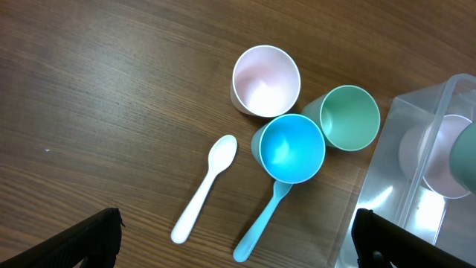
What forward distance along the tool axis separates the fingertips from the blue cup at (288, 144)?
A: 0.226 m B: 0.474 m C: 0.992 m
A: 0.226 m
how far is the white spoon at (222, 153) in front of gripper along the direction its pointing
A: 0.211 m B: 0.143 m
A: 0.211 m
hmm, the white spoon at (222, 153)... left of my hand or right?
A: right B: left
B: left
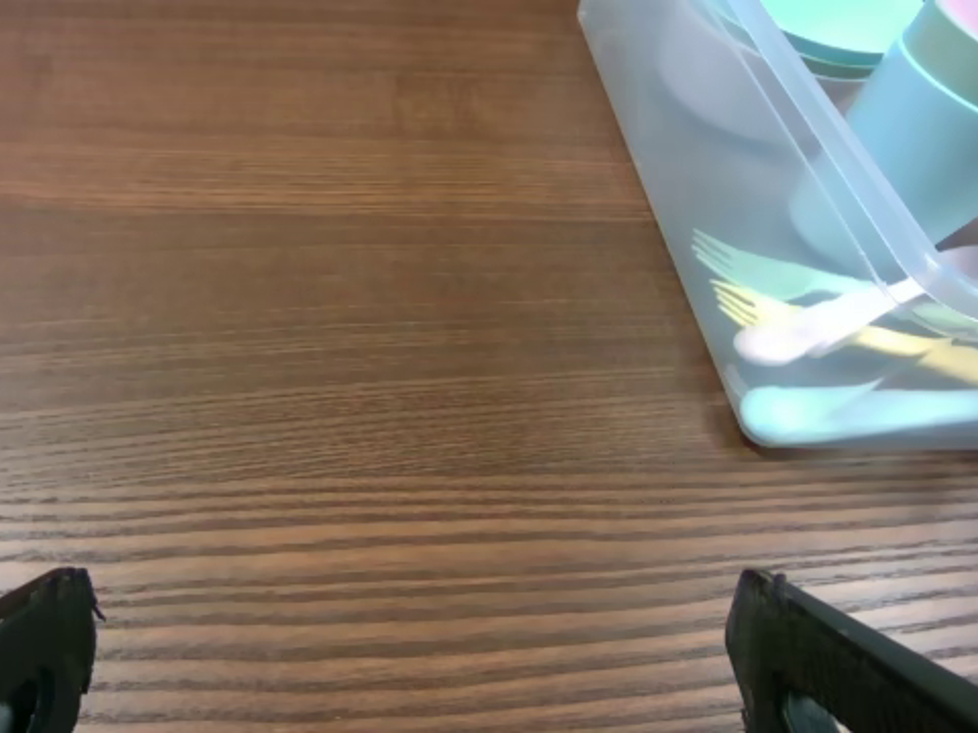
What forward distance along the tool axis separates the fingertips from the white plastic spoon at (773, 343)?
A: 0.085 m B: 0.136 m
B: 0.136 m
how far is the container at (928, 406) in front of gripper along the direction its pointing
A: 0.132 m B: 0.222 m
A: 0.132 m
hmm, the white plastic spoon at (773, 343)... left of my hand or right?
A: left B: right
B: right
